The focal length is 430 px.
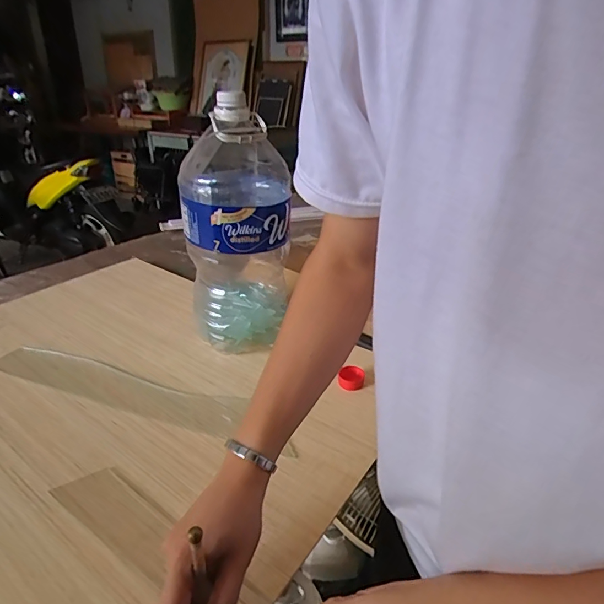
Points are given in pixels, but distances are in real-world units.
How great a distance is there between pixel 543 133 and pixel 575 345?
9.0cm

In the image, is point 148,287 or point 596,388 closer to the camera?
point 596,388

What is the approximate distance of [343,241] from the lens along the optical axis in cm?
40.3

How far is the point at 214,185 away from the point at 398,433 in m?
0.438

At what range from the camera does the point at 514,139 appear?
18.2cm

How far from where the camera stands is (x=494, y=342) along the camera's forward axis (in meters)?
0.216

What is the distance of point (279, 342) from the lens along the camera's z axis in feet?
1.439

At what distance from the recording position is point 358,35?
0.248 metres

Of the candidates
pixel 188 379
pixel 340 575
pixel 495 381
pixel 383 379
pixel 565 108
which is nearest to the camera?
pixel 565 108

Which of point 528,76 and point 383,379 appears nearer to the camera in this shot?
point 528,76

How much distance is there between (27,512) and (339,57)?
543mm

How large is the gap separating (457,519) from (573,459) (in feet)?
0.346

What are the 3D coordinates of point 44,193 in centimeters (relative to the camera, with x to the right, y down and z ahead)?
(-148.7, -63.0, 251.0)

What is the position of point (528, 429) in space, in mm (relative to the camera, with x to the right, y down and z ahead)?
(114, 64, 218)

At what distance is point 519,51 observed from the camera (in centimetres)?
17.6

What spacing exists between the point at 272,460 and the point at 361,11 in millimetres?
356

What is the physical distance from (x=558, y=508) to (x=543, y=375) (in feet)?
0.254

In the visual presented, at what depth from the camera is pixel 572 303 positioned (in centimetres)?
18.4

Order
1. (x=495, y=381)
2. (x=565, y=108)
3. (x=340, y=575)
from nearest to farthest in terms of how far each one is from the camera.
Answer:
(x=565, y=108) < (x=495, y=381) < (x=340, y=575)

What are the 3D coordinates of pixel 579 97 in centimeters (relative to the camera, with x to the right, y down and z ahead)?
(10.3, -7.6, 16.1)

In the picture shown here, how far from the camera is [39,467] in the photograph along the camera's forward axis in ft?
1.751

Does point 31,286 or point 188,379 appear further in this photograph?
point 31,286

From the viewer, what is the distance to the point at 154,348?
0.763 meters
